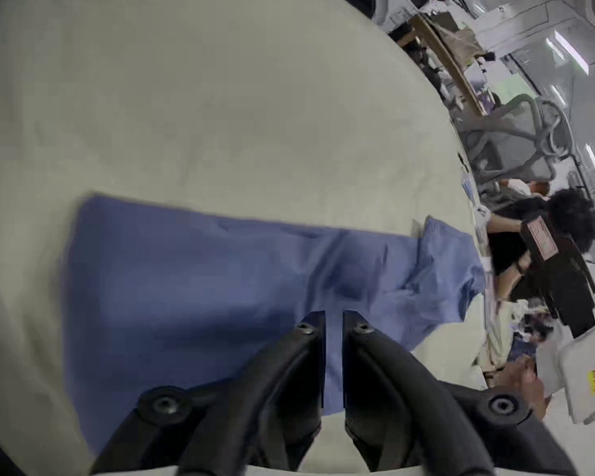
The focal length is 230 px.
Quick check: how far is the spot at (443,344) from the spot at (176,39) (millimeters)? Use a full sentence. The direct distance between the spot at (443,344) and the spot at (176,39) works out to 474 mm.
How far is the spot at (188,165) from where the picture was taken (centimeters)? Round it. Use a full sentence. The distance between the lens and the spot at (188,165) is 13 cm.
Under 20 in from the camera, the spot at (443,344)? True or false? True
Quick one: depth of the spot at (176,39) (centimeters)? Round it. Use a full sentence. The estimated depth of the spot at (176,39) from the camera is 13 cm.
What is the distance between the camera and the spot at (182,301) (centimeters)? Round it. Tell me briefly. The spot at (182,301) sits 11 cm from the camera.
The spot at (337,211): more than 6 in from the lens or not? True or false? True
